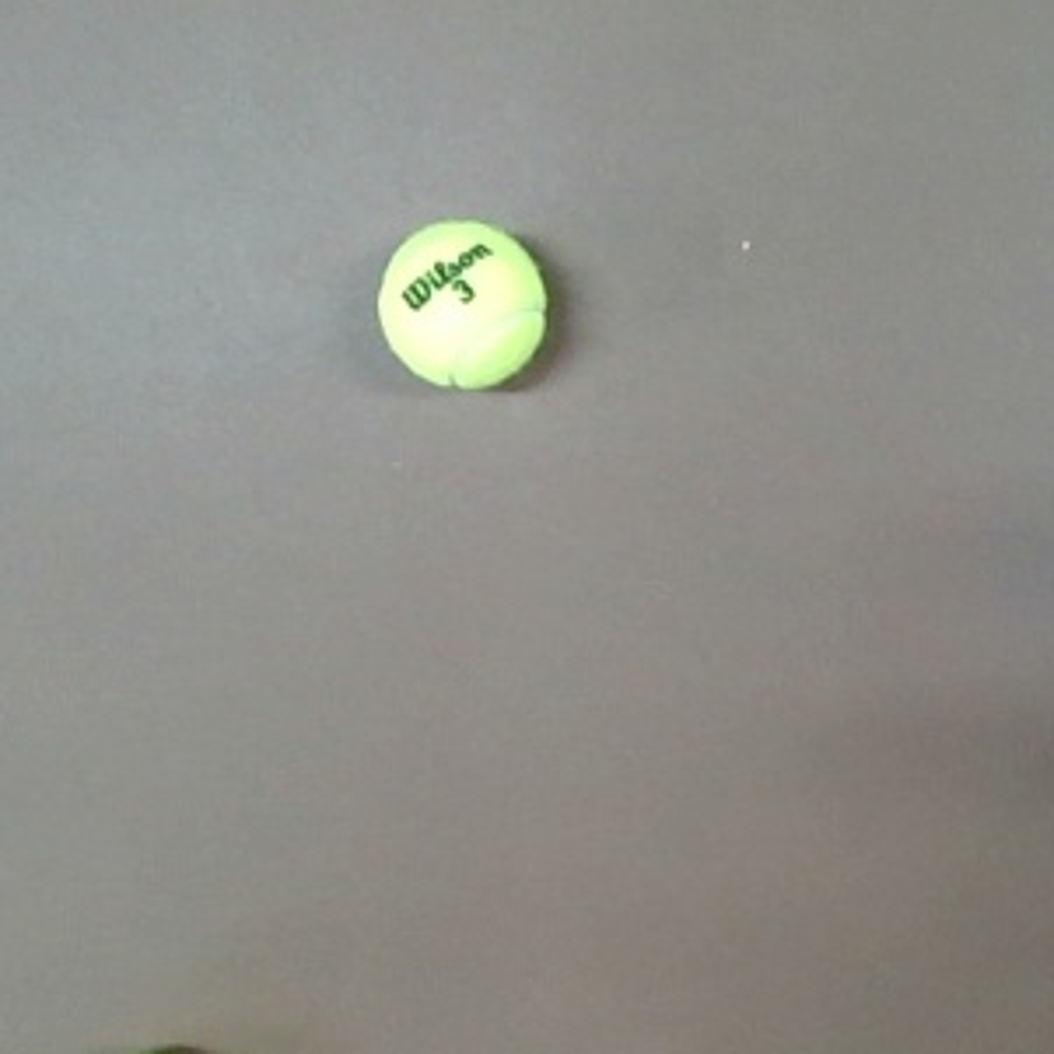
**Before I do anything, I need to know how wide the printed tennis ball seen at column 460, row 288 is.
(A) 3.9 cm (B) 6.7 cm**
B

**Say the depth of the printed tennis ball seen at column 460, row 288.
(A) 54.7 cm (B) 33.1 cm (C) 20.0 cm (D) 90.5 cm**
A

